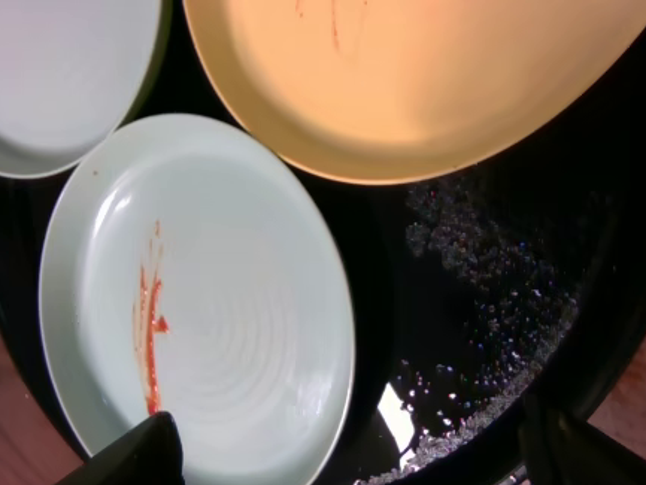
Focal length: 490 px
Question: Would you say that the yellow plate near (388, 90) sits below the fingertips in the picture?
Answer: Nope.

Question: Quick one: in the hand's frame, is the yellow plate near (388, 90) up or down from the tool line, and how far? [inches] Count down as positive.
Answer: -2.2

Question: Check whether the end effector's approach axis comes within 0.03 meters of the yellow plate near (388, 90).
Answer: Nope.

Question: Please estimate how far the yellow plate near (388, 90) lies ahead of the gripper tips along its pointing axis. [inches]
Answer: 4.5

